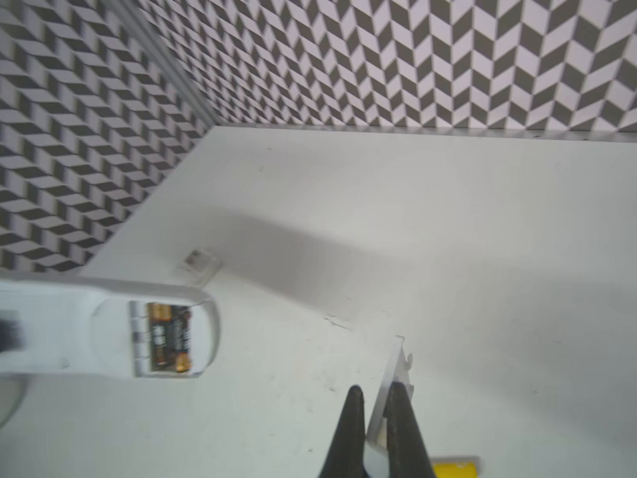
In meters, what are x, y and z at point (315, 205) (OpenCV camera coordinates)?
(0.001, -0.044, 0.394)

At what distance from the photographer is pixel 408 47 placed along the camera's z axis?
1.105ft

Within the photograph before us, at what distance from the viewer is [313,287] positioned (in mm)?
315

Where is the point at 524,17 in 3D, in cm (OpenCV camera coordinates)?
(21.0, -21.4, 24.8)

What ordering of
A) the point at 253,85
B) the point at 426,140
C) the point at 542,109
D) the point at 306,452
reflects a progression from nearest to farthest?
the point at 306,452, the point at 542,109, the point at 426,140, the point at 253,85

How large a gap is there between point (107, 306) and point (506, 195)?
35.0cm

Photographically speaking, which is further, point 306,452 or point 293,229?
point 293,229

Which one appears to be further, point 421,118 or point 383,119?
point 383,119

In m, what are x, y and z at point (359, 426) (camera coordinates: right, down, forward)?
(0.011, 0.048, 0.069)

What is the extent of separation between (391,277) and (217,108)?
0.586 meters

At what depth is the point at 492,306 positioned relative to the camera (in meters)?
0.217

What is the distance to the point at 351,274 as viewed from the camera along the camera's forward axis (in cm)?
30.2

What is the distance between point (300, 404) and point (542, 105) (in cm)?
41.7

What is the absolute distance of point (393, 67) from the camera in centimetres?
36.6

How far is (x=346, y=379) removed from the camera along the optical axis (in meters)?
0.242

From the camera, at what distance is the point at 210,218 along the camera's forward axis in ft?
1.585

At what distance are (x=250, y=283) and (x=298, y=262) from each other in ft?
0.225

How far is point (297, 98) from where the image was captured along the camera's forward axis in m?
0.510

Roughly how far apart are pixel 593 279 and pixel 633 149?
167 millimetres

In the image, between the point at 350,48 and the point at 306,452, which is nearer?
the point at 306,452

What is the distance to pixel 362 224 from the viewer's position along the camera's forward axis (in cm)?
33.7

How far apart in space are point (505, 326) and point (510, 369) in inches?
1.30

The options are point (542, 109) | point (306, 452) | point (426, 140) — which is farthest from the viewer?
point (426, 140)
